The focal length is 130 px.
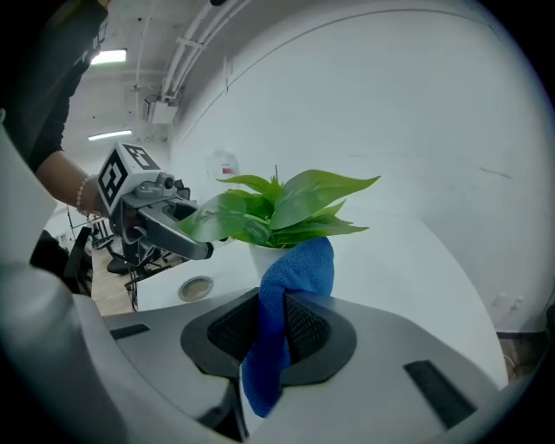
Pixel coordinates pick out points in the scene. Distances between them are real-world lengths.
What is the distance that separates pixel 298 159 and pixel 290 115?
0.322 m

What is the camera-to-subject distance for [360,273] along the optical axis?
72.1 cm

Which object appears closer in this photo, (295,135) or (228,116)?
(295,135)

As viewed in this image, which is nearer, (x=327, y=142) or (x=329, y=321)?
(x=329, y=321)

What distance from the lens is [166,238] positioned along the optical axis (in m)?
0.109

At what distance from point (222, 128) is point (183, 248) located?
65.87 inches

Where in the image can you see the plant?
(277, 212)

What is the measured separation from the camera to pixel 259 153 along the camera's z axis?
102.4cm

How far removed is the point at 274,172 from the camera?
0.985 meters

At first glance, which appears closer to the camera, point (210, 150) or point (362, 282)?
point (362, 282)

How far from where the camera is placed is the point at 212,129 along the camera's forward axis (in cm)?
139.0

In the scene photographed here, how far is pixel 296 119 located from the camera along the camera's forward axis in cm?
74.4

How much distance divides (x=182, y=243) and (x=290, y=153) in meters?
0.908

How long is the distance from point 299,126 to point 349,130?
0.323 meters

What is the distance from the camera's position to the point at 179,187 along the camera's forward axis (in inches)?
67.15

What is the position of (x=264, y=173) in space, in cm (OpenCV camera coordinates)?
(-11.1, -39.4, 105.6)

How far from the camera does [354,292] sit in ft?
2.518

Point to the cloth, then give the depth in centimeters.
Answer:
(274, 310), 8.7 centimeters

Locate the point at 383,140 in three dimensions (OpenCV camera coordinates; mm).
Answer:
(530, -405, 487)
